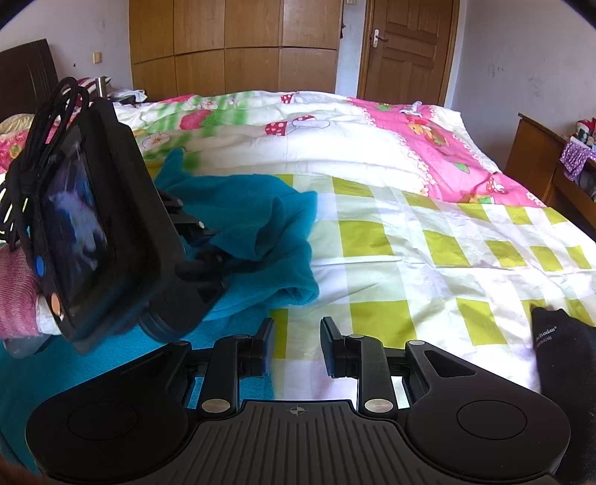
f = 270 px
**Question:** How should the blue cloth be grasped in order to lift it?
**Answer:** Pinch a raised fold gently, then lift slowly.

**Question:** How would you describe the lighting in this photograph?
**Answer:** Soft, fairly even indoor light.

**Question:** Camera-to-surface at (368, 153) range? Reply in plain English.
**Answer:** Roughly 1.4 feet.

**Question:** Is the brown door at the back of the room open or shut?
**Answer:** It appears shut.

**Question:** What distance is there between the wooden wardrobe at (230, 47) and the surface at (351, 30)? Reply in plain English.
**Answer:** Looks like 3.6 feet.

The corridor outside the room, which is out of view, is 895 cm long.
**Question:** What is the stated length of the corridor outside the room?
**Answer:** 895 cm

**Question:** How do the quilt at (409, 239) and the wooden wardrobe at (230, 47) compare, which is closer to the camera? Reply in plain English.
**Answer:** The quilt is nearer.

